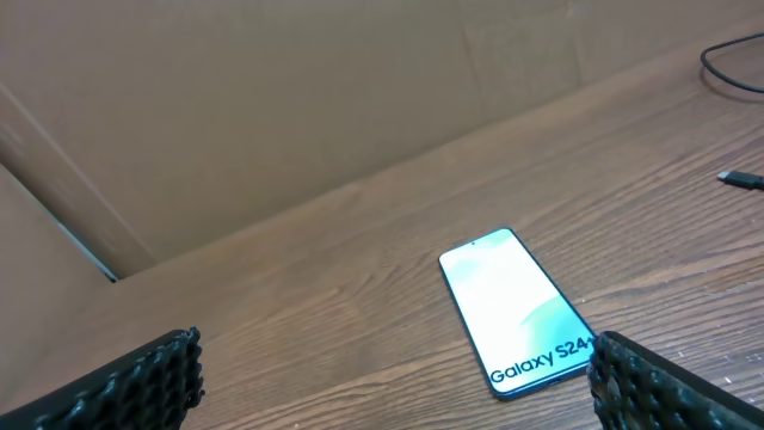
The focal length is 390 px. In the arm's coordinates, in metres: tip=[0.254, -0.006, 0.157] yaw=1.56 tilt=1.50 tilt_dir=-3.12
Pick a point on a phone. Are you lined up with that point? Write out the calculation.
Phone: pixel (531, 336)
Spot straight below the gripper: below the image
Gap right in the image ≈ 0.048 m
Gap up in the image ≈ 0.122 m
Image right, in the arm's axes = (cos(yaw), sin(yaw)) = (cos(1.56), sin(1.56)) = (0.011, 1.000)
Image up, in the arm's axes = (-sin(yaw), cos(yaw)) = (-1.000, 0.011)
Move = gap right * image right + gap up * image up = 0.048 * (0.011, 1.000) + 0.122 * (-1.000, 0.011) = (-0.121, 0.049) m
Target = tip + move = (0.254, -0.006) + (-0.121, 0.049) = (0.133, 0.043) m
Distance to move = sqrt((-0.121)^2 + 0.049^2) = 0.131 m
Lined up (within 0.02 m)? 0.131 >= 0.02, so no
